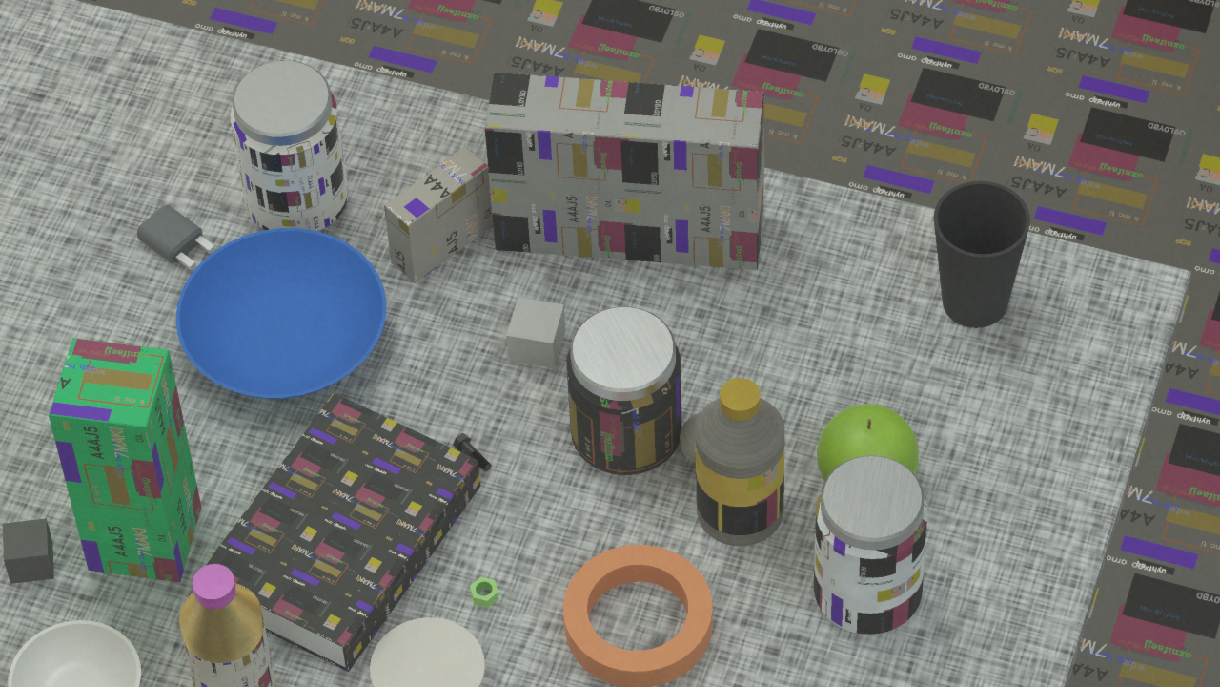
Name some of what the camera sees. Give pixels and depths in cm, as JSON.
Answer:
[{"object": "bolt", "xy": [471, 450], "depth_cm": 297.0}]

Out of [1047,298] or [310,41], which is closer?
[1047,298]

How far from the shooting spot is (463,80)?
403.4 centimetres

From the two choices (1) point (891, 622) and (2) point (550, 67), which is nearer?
(1) point (891, 622)

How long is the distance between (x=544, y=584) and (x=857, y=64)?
1.26 m

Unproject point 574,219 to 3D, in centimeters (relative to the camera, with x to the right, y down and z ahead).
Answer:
(-2.9, -9.8, 305.2)

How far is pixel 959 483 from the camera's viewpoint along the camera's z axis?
2.95 m

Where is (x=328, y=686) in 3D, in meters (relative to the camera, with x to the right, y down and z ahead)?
(-0.211, 0.256, 2.861)

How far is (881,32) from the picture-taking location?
4056 mm

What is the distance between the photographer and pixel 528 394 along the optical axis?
3.01 m

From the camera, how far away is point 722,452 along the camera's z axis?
2.84 metres

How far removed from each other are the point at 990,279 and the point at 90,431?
0.71 m

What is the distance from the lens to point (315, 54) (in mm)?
4061

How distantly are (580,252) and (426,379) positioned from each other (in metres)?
0.17

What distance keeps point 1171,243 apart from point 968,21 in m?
0.36

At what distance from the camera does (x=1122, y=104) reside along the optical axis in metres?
3.99

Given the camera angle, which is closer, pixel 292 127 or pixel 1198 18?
pixel 292 127

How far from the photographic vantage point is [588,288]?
3072 millimetres
